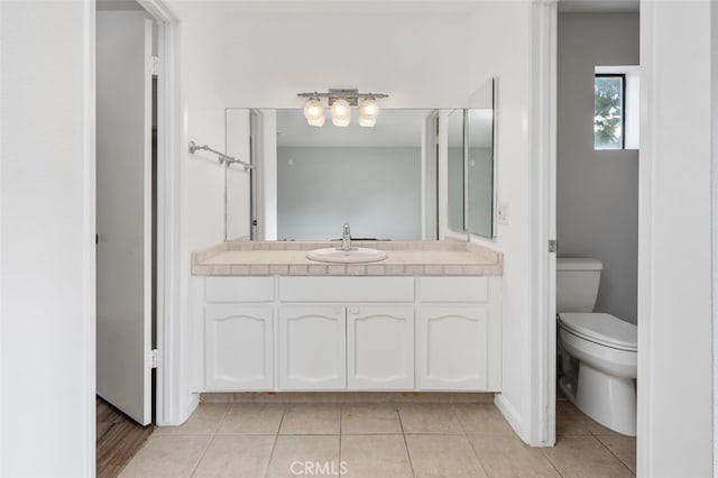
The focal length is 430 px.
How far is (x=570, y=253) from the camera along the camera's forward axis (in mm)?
2773

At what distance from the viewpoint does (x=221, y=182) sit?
277 cm

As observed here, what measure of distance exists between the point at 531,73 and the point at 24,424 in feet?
7.17

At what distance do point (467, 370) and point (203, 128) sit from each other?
77.8 inches

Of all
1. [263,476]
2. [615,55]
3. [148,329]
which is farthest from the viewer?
[615,55]

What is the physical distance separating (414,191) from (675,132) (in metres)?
1.91

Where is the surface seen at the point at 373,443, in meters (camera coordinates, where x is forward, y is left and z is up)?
(2.00, -0.07, -0.95)

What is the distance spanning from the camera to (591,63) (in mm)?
2711

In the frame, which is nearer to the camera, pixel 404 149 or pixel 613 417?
pixel 613 417

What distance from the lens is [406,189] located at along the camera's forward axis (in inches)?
114

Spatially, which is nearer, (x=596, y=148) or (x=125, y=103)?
(x=125, y=103)

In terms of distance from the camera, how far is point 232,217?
9.45ft

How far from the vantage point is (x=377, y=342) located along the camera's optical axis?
2305mm

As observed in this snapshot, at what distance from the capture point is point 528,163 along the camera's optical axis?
193cm

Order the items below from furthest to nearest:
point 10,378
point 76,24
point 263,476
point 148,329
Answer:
point 148,329 > point 263,476 > point 76,24 > point 10,378

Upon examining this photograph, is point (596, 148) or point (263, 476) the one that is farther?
point (596, 148)

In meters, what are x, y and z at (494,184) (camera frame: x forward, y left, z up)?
(2.43, -0.76, 0.31)

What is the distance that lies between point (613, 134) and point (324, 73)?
1.95 m

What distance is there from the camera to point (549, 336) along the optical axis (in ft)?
6.39

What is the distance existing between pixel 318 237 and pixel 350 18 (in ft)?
4.87

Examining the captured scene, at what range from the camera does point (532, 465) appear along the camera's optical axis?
1.83 m

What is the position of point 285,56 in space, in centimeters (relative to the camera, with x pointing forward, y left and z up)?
(289, 49, 123)

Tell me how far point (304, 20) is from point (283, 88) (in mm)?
470
